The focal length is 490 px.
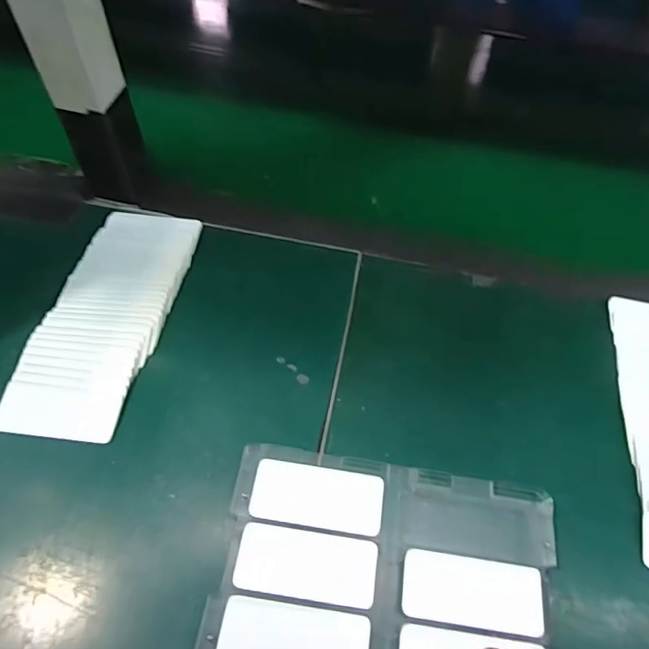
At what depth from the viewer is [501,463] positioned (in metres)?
0.342

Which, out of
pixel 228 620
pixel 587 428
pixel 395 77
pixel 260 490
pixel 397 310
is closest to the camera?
pixel 228 620

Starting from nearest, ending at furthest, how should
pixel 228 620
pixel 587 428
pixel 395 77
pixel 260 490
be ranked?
1. pixel 228 620
2. pixel 260 490
3. pixel 587 428
4. pixel 395 77

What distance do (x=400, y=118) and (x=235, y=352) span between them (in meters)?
1.306

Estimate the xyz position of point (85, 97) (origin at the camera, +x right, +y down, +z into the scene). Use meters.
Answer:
(-0.175, -0.166, 0.366)

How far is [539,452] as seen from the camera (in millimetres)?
343

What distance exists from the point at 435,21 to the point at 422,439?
1.269 m

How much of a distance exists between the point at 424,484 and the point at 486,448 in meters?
0.063

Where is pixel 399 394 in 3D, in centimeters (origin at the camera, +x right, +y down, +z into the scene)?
(5.9, 5.4, 37.2)

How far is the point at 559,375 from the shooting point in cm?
37.4

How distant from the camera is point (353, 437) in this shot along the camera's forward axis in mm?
348

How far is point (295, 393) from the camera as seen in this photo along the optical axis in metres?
0.366

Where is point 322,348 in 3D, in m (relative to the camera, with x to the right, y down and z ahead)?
(-0.001, 0.020, 0.388)

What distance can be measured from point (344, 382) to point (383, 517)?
0.105 m

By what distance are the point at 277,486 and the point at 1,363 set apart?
0.736 feet

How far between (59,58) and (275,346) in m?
0.249

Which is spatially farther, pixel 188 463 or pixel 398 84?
pixel 398 84

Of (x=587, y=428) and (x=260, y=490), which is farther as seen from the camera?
(x=587, y=428)

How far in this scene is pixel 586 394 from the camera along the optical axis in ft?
1.202

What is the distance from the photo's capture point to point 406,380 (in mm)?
380

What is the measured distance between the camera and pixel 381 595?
0.931ft

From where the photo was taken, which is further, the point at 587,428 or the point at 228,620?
the point at 587,428

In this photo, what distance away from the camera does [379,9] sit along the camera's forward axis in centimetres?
130.1
